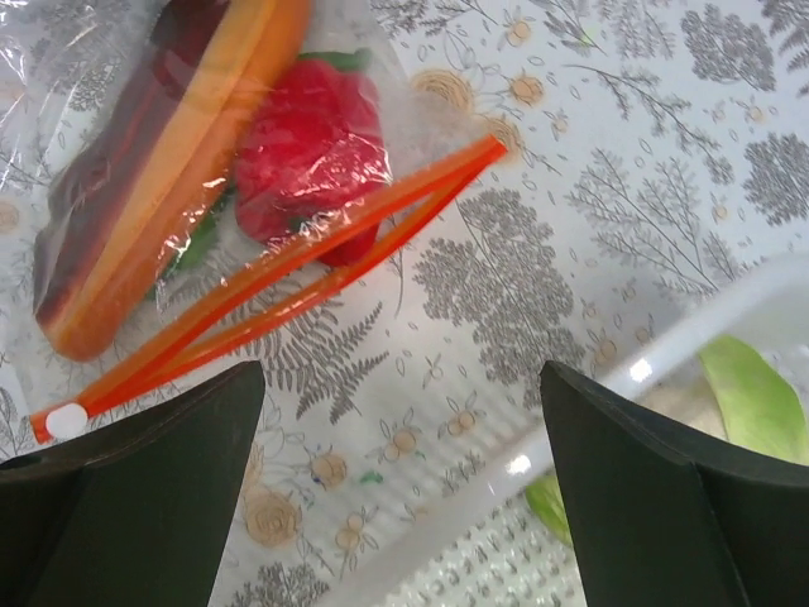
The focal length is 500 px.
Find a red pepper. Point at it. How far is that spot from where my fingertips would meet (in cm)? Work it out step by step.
Where the fingertips would meet: pixel (400, 373), depth ≈ 14.9 cm
Red pepper: pixel (312, 157), depth ≈ 23.1 cm
Ahead = object depth − fingertip depth = 23.1 − 14.9 = 8.2 cm
Right of the fingertips ≈ -4.2 cm
Down from the fingertips ≈ -9.0 cm
Total distance = √(ahead² + right² + down²) = √(8.2² + (-4.2)² + (-9.0)²) = 12.9 cm
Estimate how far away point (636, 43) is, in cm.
31.4
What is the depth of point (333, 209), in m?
0.230
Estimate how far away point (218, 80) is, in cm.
22.9
